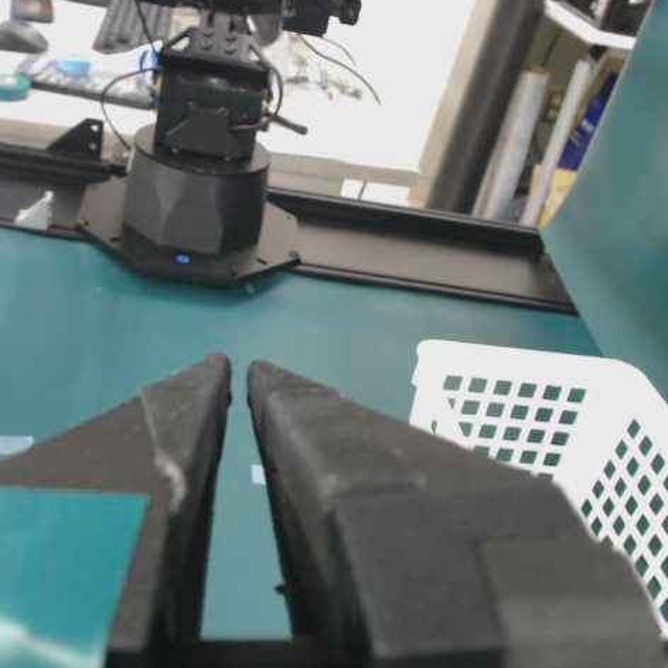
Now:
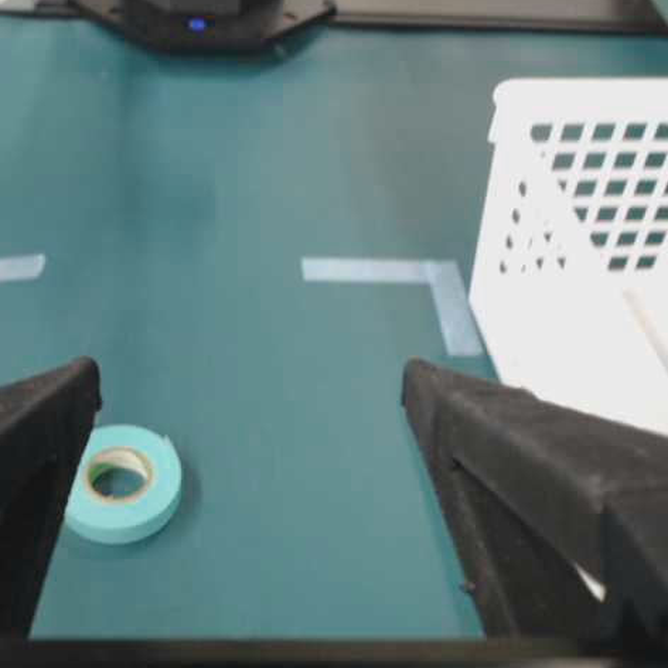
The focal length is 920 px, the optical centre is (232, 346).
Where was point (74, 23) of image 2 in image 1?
[77, 245]
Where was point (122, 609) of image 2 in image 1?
out of view
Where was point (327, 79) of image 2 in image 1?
[287, 317]
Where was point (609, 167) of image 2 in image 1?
[506, 416]
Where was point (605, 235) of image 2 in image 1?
hidden
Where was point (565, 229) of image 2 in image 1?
hidden
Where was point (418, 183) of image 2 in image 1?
hidden
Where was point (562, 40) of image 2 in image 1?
[486, 307]
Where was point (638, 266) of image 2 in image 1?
hidden
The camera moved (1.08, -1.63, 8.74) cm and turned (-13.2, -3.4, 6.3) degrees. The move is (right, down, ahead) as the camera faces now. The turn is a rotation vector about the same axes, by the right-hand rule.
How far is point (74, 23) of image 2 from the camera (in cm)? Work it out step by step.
Match in image 1: (77, 245)
Lens distortion: small
Corrected for the turn = (77, 245) rotated by (13.2, 3.4, -6.3) degrees = (104, 39)
Parallax in x = 104 - 74 = 30 px
Pixels from centre = 104 - 232 = -128 px
Depth = (focal length · move right - pixels from centre · move ahead) / parallax = (920 · 1.08 - (-128) · 8.74) / 30 = (993.6 - (-1118.72)) / 30 = 2112.32 / 30 = 70.4 cm
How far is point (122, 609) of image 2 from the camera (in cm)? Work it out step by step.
Match in image 1: out of view, so can't triangulate
Estimated depth ≈ 35.6 cm
